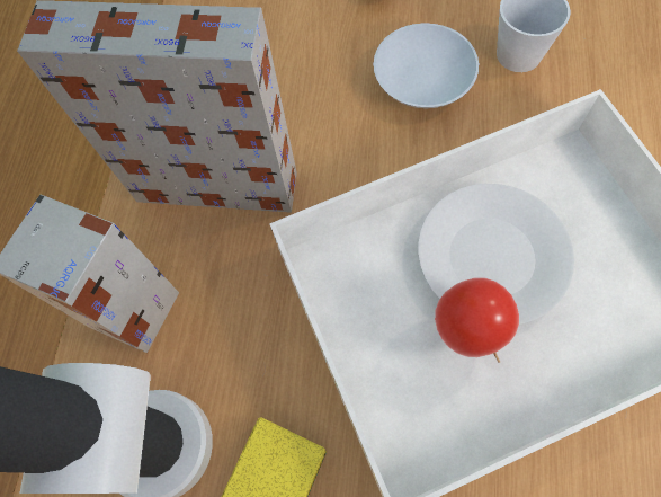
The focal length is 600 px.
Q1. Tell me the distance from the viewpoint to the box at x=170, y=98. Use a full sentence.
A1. The camera is separated from the box at x=170, y=98 by 51.1 centimetres.

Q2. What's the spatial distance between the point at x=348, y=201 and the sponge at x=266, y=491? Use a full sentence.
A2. From the point at x=348, y=201 to the sponge at x=266, y=491 it is 30.0 centimetres.

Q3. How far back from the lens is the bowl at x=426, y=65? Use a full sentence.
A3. From where the picture was taken, the bowl at x=426, y=65 is about 77.4 centimetres away.

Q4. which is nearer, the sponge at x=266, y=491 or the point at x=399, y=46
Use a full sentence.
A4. In the depth comparison of the sponge at x=266, y=491 and the point at x=399, y=46, the closer one is the sponge at x=266, y=491.

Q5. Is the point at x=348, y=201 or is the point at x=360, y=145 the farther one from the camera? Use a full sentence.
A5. Ranking the point at x=348, y=201 and the point at x=360, y=145 by depth, the farther comes out as the point at x=360, y=145.

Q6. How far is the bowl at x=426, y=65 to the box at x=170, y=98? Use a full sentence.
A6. The 3D distance between the bowl at x=426, y=65 and the box at x=170, y=98 comes to 39.0 centimetres.

